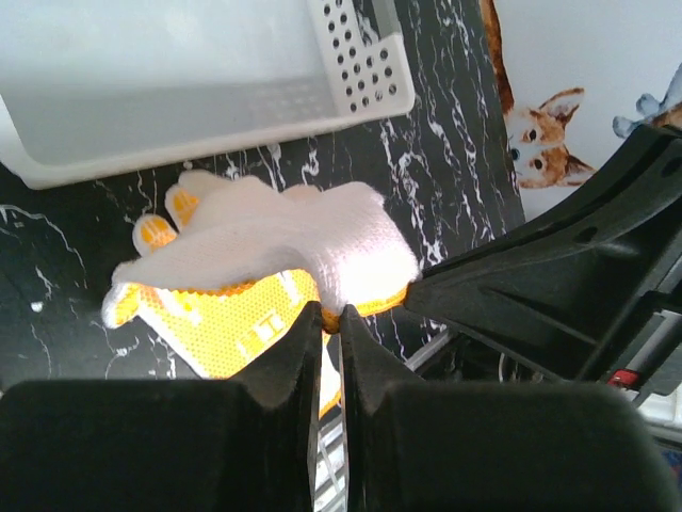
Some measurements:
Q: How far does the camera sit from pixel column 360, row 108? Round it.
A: 15 in.
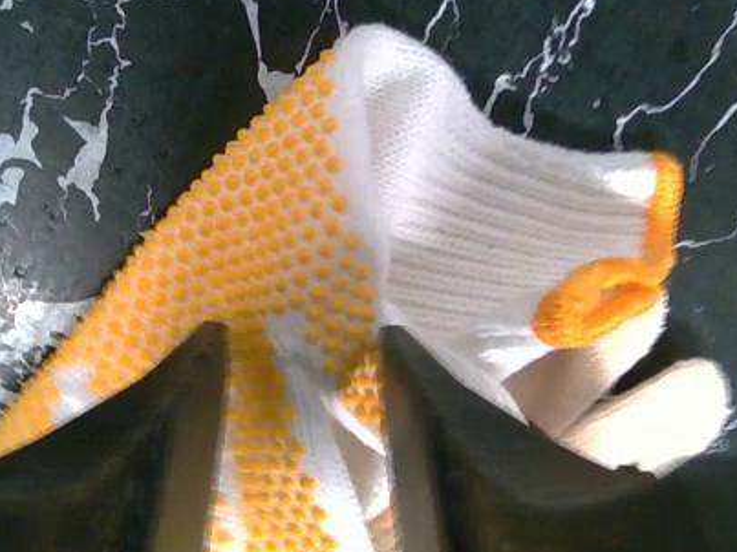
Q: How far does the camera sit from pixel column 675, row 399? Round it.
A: 8 in.
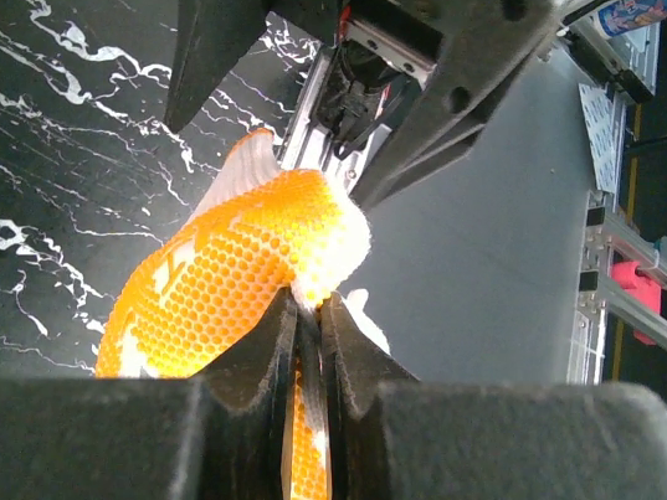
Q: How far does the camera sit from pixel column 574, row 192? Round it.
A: 30 in.
